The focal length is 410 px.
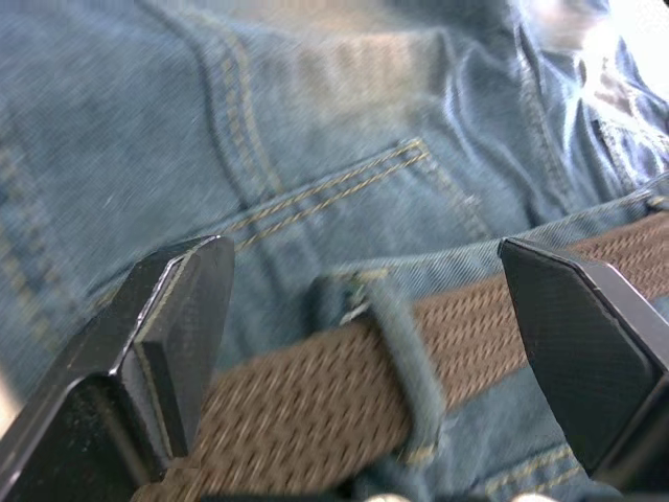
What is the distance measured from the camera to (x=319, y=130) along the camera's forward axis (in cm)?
16.1

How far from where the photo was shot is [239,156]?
0.461 feet

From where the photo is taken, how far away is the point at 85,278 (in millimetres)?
106

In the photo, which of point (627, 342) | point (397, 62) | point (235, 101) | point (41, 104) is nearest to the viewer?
point (627, 342)

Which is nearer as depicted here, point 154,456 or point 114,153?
point 154,456

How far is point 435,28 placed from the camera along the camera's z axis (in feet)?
0.70

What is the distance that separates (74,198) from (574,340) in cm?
12.3

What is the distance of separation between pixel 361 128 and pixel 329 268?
0.222ft

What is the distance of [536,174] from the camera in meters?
0.21

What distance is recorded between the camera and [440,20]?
8.57 inches

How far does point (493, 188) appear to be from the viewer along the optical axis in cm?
19.2

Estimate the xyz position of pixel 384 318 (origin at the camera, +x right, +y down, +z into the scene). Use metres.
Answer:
(0.014, 0.018, 0.110)

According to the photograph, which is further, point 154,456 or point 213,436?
point 213,436

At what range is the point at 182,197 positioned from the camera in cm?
12.8

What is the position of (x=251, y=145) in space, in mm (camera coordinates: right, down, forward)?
(-28, -36, 144)

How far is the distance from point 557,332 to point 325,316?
2.58 inches

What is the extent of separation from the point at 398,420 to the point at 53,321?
0.293 ft

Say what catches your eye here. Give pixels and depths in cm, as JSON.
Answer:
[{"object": "belt", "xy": [304, 397], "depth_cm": 9.8}]
